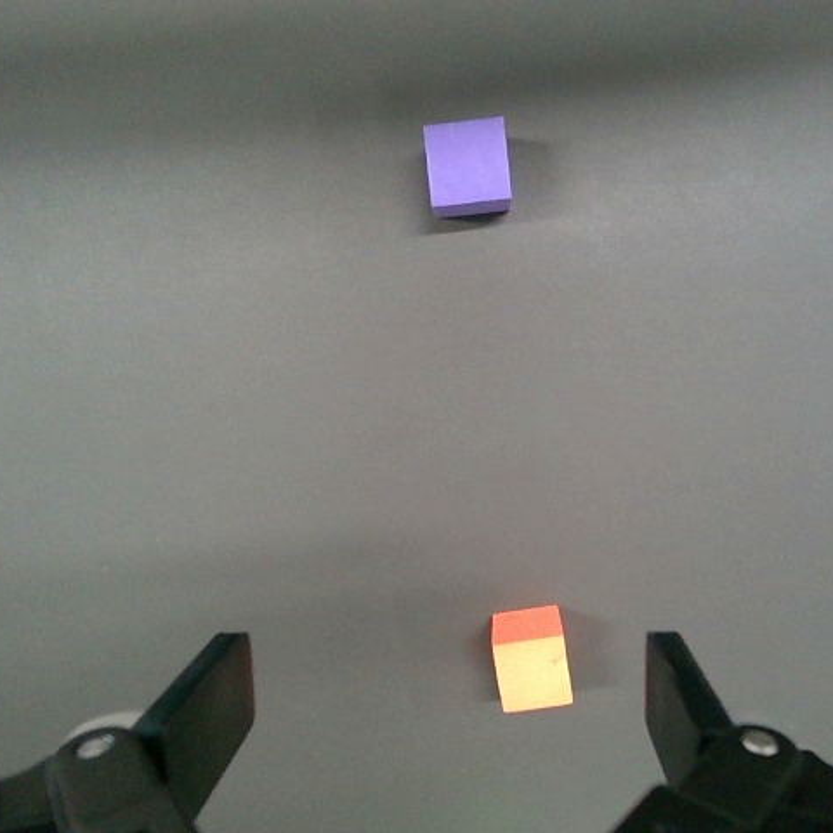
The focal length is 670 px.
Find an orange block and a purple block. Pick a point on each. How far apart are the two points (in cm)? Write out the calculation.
Orange block: at (533, 658), depth ≈ 57.1 cm
Purple block: at (467, 165), depth ≈ 51.4 cm
Gap across the image ≈ 40.2 cm
Depth gap = 57.1 − 51.4 = 5.7 cm
Straight-line distance = √(gap across the image² + depth gap²) = √(40.2² + 5.7²) = 40.6 cm
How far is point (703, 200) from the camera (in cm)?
56.2
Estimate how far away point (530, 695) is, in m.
0.576
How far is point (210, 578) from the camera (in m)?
0.625
